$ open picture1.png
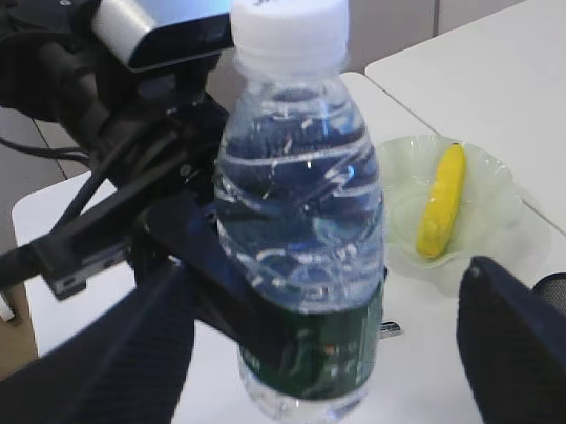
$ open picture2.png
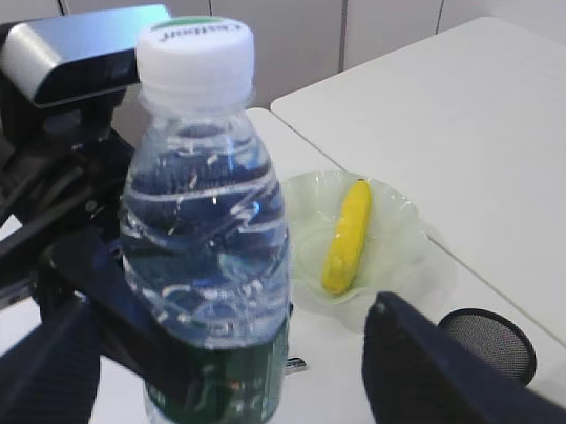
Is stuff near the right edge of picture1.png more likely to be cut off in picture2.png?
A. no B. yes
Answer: A
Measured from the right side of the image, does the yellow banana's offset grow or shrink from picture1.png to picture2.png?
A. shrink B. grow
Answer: B
